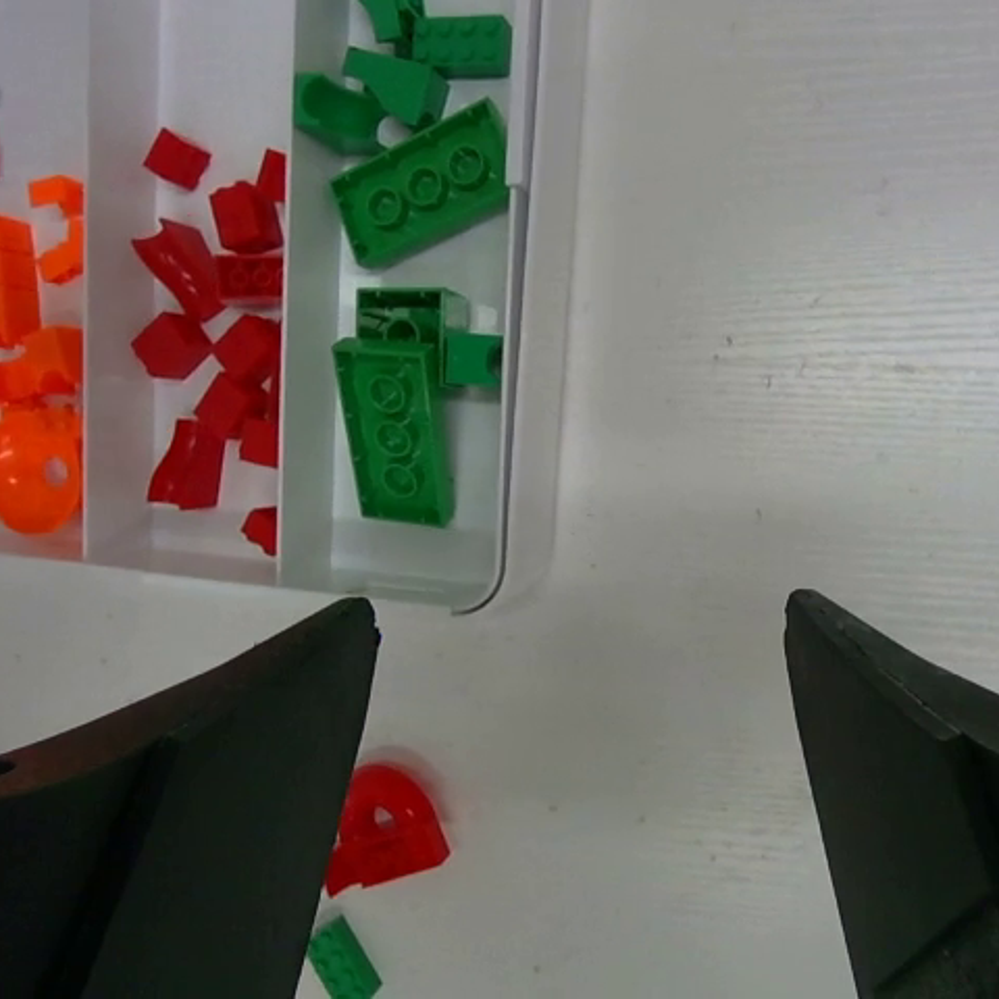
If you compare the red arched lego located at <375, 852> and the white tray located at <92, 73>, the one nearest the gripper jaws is the red arched lego.
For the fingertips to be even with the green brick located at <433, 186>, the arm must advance 0.179 m.
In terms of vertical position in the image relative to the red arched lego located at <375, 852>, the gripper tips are further up.
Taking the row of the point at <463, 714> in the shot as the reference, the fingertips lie above it.
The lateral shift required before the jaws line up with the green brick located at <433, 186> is 0.052 m left.
